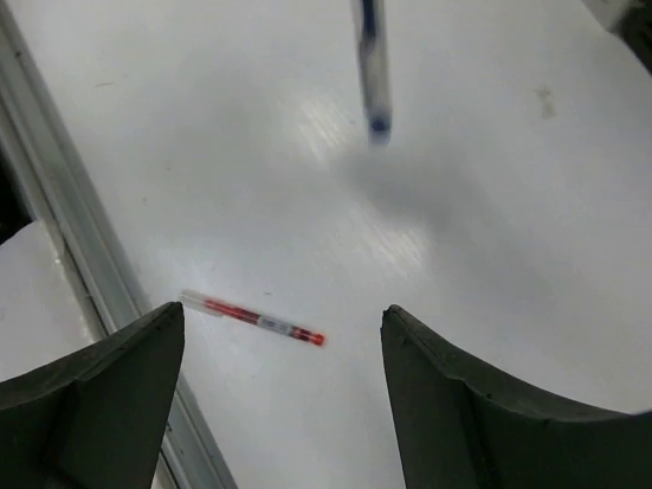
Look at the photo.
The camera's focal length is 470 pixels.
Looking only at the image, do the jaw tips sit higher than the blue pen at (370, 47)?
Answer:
No.
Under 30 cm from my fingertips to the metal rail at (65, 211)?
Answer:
no
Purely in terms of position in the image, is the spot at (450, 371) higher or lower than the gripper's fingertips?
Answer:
The spot at (450, 371) is lower in the image.
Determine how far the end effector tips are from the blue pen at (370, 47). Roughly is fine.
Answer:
About 0.34 m from the blue pen at (370, 47).
